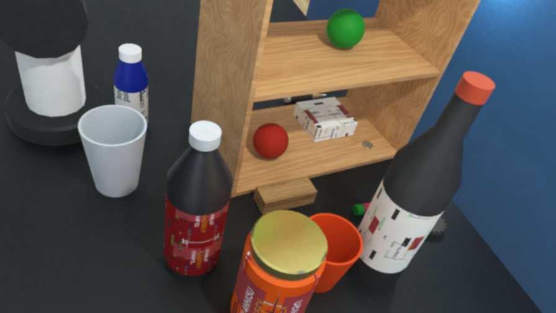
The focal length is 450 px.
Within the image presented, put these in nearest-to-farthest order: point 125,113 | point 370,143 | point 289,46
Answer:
point 125,113 < point 289,46 < point 370,143

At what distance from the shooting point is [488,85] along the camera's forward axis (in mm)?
409

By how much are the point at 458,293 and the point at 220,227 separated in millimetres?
344

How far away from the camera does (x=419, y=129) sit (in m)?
1.158

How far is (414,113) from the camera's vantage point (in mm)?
744

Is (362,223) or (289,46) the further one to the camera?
(289,46)

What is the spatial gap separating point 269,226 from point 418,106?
40.6cm

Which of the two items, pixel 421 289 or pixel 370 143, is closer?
pixel 421 289

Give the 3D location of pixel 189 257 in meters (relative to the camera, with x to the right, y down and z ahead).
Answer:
(-0.100, 0.114, 0.505)

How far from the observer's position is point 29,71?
1.978ft

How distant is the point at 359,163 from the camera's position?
0.755m

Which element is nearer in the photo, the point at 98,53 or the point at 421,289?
the point at 421,289

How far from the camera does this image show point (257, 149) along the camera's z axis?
69.5 cm

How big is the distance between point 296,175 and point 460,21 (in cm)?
32.7

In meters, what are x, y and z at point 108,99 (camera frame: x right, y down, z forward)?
(-0.289, -0.098, 0.762)

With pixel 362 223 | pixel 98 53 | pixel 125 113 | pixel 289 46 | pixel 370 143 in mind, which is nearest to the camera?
pixel 362 223

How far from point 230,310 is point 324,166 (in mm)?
295

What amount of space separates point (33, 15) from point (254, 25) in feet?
0.885

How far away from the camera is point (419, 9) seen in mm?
696

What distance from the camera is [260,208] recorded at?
25.22 inches

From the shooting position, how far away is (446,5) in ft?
2.136

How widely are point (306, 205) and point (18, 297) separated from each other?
0.381 metres

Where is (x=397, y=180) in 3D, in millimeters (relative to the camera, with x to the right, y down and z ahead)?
(128, 26, 479)
